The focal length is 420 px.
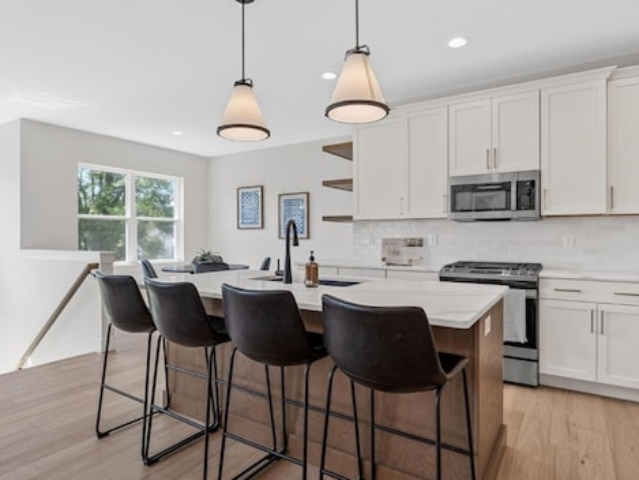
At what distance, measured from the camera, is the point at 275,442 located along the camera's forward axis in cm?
219

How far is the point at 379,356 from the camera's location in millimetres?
1381

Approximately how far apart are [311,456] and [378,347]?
1.05m

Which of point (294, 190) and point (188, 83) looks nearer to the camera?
point (188, 83)

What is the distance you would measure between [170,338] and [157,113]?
11.4 feet

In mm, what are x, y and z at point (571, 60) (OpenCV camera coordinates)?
(2004, -1421, 3270)

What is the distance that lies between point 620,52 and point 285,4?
8.41 ft

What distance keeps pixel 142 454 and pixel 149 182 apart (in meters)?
4.91

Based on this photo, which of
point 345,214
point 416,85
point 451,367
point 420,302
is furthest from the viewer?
point 345,214

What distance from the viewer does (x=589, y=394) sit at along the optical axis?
301cm

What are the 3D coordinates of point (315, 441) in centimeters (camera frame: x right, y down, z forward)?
(-2, 102, 212)

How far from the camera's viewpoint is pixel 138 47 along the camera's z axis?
3164 millimetres

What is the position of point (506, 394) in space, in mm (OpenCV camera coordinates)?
(1384, 1144, 3035)

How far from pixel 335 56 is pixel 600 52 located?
6.63 ft

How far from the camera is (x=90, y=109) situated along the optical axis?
4615 millimetres

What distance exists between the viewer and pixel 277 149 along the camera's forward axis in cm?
626

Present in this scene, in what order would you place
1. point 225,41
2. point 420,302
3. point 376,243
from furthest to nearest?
1. point 376,243
2. point 225,41
3. point 420,302

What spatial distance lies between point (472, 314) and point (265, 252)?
5108 mm

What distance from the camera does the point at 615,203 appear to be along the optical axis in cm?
308

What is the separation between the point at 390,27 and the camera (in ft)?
9.29

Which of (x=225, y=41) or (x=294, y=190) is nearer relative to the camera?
(x=225, y=41)

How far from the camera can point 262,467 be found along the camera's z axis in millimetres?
2092

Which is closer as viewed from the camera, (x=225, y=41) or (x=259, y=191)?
(x=225, y=41)
